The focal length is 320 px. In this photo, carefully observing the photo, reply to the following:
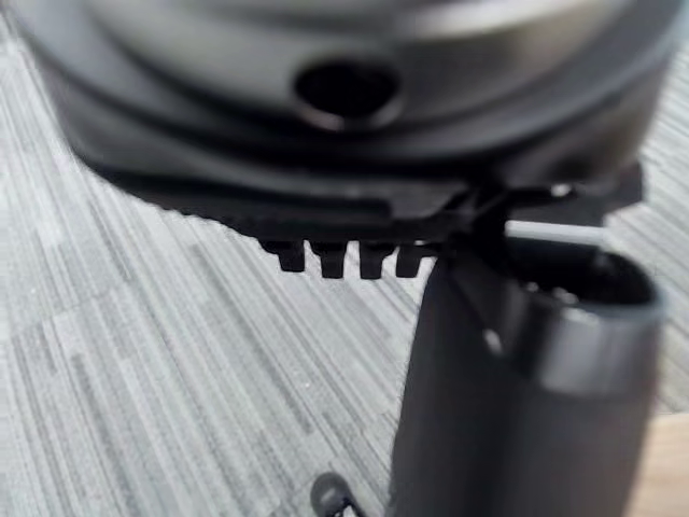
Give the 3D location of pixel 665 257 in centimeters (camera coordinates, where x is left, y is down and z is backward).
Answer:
(-72.3, -5.2, -74.6)

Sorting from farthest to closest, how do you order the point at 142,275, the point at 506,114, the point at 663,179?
the point at 663,179, the point at 142,275, the point at 506,114

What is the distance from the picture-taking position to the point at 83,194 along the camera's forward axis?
66.3cm

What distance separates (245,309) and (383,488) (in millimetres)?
372

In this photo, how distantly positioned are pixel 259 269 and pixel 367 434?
358 millimetres

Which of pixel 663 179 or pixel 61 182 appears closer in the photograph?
pixel 61 182

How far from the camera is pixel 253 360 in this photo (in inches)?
21.71

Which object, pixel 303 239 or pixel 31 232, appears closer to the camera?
pixel 303 239

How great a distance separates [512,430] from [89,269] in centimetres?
75.3

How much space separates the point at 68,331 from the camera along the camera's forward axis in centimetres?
53.9

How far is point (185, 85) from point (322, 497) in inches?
21.15

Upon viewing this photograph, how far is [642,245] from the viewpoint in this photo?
2.477 feet

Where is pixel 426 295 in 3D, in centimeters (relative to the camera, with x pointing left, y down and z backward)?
(-1.6, 0.4, -7.4)

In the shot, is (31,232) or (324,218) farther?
(31,232)

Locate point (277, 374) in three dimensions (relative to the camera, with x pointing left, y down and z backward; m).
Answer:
(0.138, 0.161, -0.545)

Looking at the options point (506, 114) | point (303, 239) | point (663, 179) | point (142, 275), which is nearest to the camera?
point (506, 114)

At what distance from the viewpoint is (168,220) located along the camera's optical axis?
65.7 centimetres

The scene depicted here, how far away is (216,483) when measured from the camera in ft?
1.544

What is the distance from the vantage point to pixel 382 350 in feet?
1.910

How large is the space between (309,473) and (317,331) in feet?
0.724

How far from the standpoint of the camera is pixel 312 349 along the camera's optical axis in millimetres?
570

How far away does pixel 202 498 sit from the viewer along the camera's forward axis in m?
0.461

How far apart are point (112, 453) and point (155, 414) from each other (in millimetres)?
72
